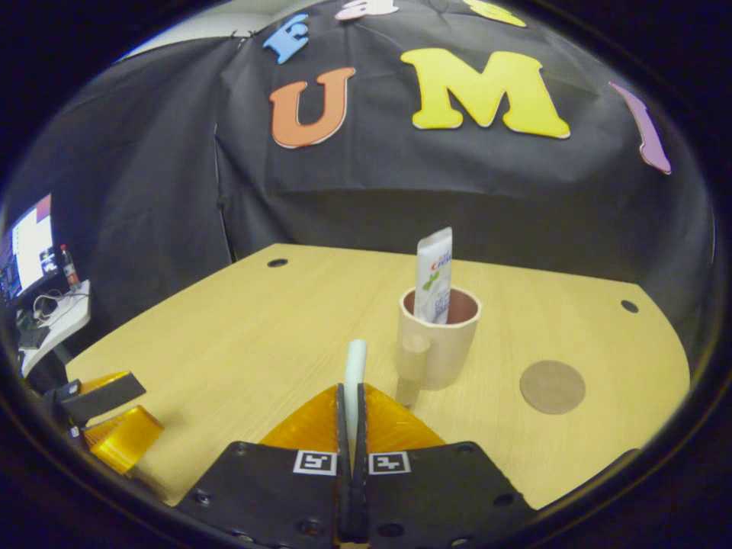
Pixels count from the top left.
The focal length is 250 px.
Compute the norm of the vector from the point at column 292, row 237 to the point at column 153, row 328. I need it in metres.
Estimated: 0.523 m.
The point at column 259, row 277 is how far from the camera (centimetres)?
It's roughly 52.5 cm from the lens.
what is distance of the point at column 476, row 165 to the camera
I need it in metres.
I'd say 0.450 m.
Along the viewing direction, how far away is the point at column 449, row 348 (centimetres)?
Somewhere near 19.9 cm.
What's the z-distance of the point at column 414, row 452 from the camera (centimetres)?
I'd say 6.3 cm.
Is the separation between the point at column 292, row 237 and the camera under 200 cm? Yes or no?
yes
